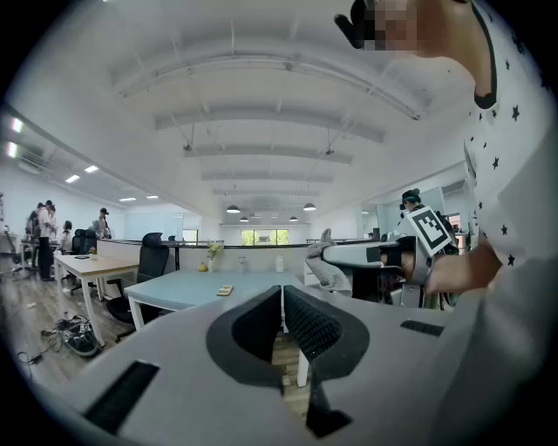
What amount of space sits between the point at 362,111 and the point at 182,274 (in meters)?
4.019

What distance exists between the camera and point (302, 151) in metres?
3.833

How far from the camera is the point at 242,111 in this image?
7.286ft

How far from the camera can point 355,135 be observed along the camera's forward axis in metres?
2.571

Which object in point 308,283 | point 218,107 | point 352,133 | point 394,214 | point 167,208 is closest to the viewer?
point 308,283

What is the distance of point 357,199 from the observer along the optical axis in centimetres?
411.5

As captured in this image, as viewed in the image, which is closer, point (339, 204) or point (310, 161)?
point (310, 161)

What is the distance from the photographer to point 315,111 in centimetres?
229.6

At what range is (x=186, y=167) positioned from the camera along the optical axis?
351.5 centimetres

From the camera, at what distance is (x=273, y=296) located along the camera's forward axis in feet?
0.298

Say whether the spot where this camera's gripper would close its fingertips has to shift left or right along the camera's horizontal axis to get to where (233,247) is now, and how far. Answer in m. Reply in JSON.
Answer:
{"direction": "left", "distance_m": 0.521}

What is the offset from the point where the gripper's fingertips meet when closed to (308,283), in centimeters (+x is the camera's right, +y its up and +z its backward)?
(28.0, -57.6, -114.2)

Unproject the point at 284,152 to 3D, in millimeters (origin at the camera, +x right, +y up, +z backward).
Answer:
(149, 2139, -3759)

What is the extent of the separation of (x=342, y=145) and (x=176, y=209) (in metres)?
6.343

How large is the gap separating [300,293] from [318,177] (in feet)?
18.625

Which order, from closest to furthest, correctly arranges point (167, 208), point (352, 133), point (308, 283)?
point (308, 283)
point (352, 133)
point (167, 208)

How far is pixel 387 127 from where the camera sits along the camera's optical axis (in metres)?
2.288

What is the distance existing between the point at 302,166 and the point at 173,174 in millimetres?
4169

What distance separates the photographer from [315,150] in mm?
3779

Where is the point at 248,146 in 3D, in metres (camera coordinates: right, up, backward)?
(-0.954, 2.262, -3.604)

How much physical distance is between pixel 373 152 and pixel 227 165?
478.6 centimetres

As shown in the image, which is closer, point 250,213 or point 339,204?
point 339,204

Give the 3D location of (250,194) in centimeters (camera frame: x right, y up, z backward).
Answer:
(-135.0, 125.8, -597.0)

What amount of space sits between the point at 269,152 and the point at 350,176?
3002 mm

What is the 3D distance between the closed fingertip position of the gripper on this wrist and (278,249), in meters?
1.362

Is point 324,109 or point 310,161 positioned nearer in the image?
point 324,109

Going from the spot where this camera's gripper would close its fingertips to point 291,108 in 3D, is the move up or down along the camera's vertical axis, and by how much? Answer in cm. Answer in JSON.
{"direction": "up", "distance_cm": 244.5}
